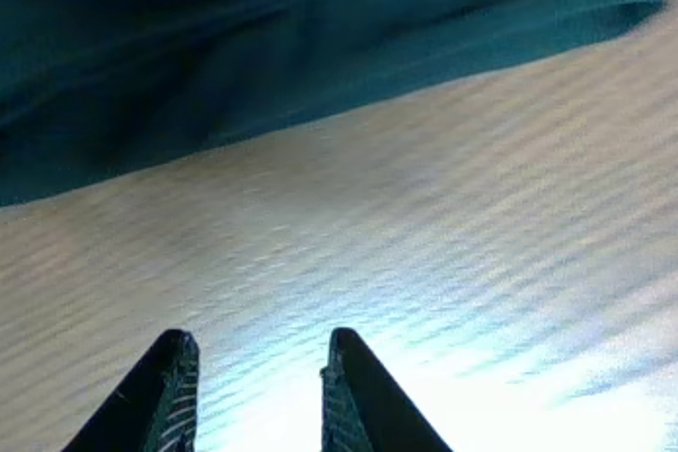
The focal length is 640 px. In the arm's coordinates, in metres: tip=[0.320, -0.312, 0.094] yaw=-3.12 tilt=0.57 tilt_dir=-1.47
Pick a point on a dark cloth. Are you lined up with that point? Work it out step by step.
Dark cloth: pixel (90, 34)
Going straight down, the gripper lands at: (262, 285)
Offset right in the image ≈ -0.046 m
Offset up in the image ≈ 0.071 m
Image right, in the arm's axes = (cos(yaw), sin(yaw)) = (cos(-3.12), sin(-3.12)) = (-1.000, -0.022)
Image up, in the arm's axes = (-sin(yaw), cos(yaw)) = (0.022, -1.000)
Move = offset right × image right + offset up × image up = -0.046 × (-1.000, -0.022) + 0.071 × (0.022, -1.000) = (0.048, -0.070) m
Goal = tip + move = (0.320, -0.312) + (0.048, -0.070) = (0.368, -0.382) m
Distance to move = √(0.048² + (-0.070)²) = 0.085 m
Lined up (within 0.02 m)? 0.085 ≥ 0.02, so no
